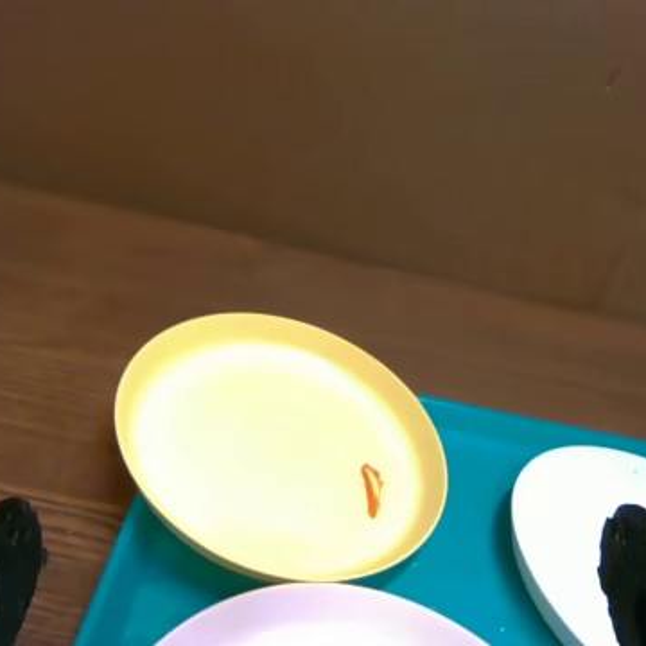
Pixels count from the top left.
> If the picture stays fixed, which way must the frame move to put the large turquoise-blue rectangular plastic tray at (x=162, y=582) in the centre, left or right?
left
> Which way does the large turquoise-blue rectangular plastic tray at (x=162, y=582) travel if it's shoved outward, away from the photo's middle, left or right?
left
